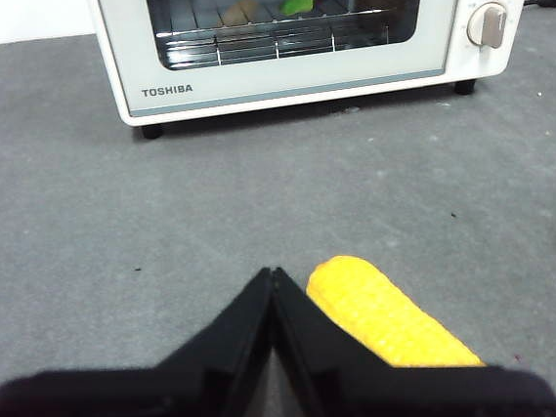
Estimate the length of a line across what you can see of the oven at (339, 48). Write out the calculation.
True size ≈ 36.1 cm
Endpoints: (100, 48), (512, 48)
Size in pixels = 512 - 100 = 412 px
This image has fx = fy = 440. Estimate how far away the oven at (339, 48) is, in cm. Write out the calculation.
Distance from the camera = focal length · true size / size in pixels = 440 · 36.1 / 412 = 38.6 cm
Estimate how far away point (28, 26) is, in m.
0.672
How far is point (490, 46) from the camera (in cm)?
39.6
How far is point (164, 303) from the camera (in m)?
0.265
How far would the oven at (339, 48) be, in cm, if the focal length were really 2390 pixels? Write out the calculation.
Distance from the camera = focal length · true size / size in pixels = 2390 · 36.1 / 412 = 209.4 cm
